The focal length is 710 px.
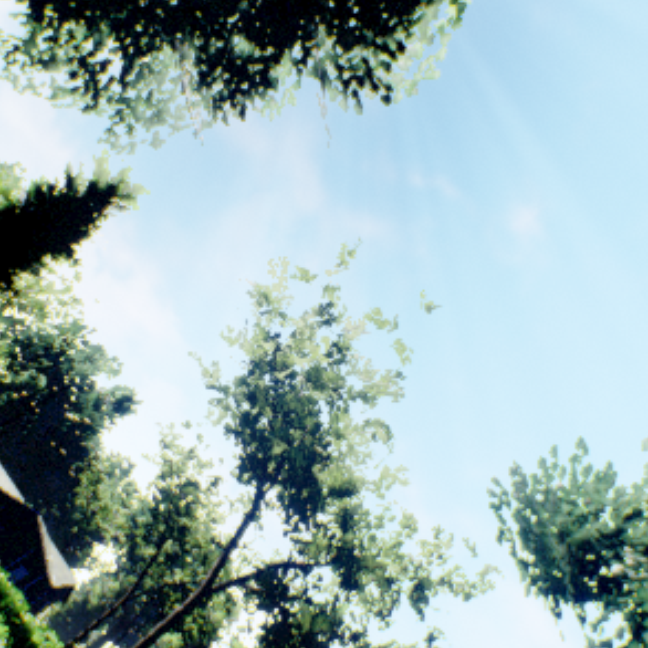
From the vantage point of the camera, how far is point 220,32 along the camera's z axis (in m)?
15.7

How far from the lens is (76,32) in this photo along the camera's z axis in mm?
22629

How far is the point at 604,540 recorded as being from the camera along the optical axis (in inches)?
626

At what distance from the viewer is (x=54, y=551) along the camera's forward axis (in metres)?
70.4

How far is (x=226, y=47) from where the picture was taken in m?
15.8

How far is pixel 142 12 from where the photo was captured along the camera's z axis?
1529 centimetres
